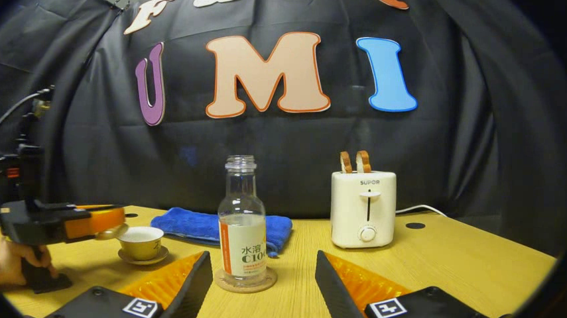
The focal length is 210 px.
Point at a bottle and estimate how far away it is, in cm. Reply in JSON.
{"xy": [243, 207], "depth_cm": 26.7}
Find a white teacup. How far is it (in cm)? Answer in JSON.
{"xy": [139, 240], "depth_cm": 28.4}
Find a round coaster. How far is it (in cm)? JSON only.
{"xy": [269, 282], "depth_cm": 27.9}
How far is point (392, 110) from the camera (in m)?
0.551
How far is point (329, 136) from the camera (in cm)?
59.8
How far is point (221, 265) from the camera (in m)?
0.330
